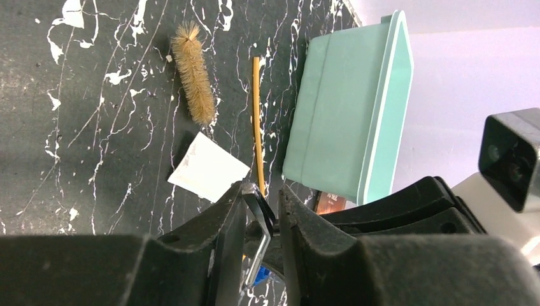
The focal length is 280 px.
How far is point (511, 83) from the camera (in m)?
0.612
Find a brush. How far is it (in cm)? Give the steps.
Position in the image: (190, 65)
Edges: (182, 24), (203, 124)
Span in pixels = √((203 − 182)² + (124 − 24)²) = 102 px
Physical span ≈ 9.2 cm
Distance from the camera = focal length × physical span ÷ span in pixels = 280 × 9.2 ÷ 102 = 25.3 cm
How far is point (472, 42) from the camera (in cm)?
65.3
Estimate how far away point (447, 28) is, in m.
0.667
